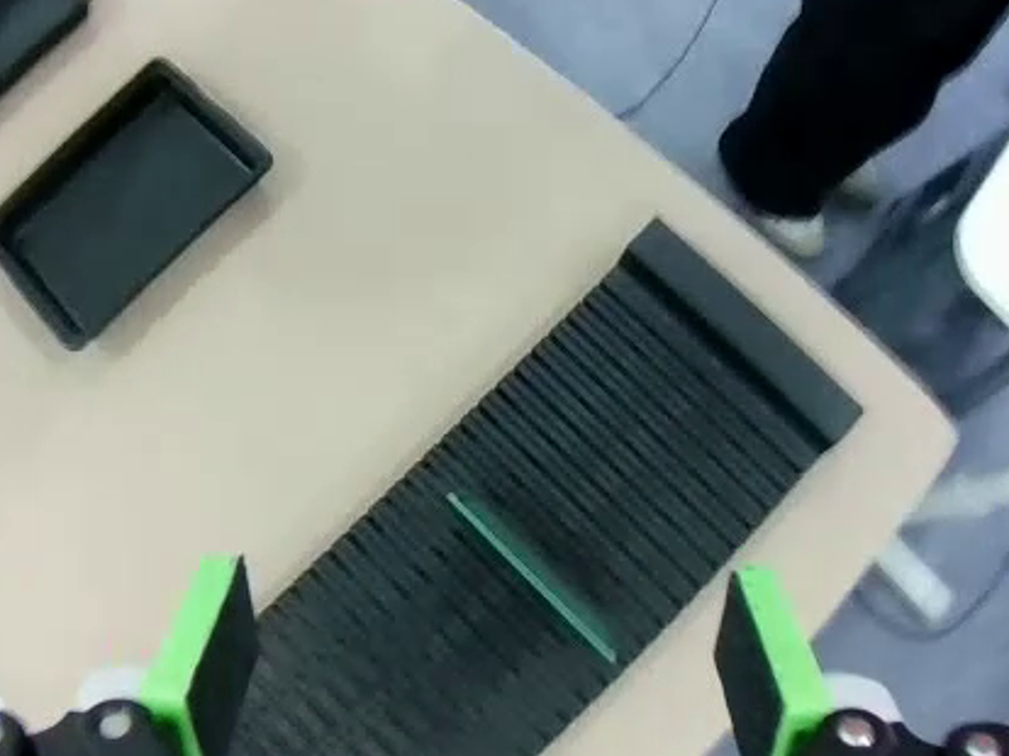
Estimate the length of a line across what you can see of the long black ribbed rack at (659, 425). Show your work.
True size ≈ 17.5 cm
Opposite edges: (408, 475), (614, 679)
Size in pixels = √((614 - 408)² + (679 - 475)²) = 290 px
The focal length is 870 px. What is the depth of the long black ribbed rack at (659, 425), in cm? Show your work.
Depth = focal length × true size / size in pixels = 870 × 17.5 / 290 = 52.5 cm
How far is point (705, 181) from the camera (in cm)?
152.1
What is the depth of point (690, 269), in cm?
52.5
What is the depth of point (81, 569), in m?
0.534
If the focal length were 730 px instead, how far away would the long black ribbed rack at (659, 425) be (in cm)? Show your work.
Depth = focal length × true size / size in pixels = 730 × 17.5 / 290 = 44.1 cm
